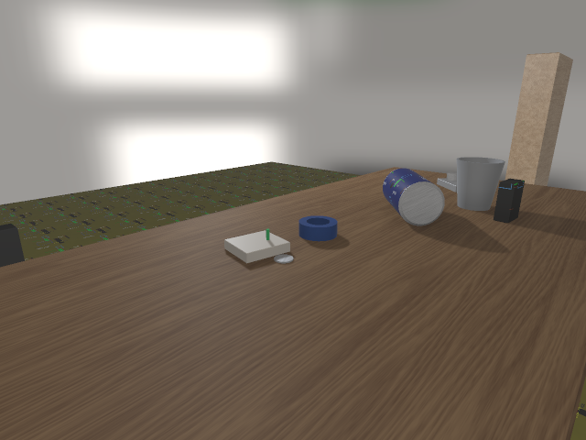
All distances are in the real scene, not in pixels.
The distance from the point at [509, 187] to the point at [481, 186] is 2.4 in.
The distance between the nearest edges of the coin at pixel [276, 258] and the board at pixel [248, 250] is 0.2 in.
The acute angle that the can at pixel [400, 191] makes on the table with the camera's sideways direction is 89°.
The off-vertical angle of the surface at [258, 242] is 90°.
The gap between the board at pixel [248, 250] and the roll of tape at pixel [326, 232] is 1.6 in.
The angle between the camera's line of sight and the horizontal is 17°.
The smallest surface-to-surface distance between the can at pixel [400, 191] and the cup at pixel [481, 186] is 2.4 in.
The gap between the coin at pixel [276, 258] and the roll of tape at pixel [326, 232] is 2.4 in.
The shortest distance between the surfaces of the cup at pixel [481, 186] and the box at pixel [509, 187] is 0.9 in.
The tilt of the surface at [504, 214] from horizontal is 90°.
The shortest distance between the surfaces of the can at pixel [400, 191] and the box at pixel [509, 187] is 3.5 in.
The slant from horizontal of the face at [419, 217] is 90°.
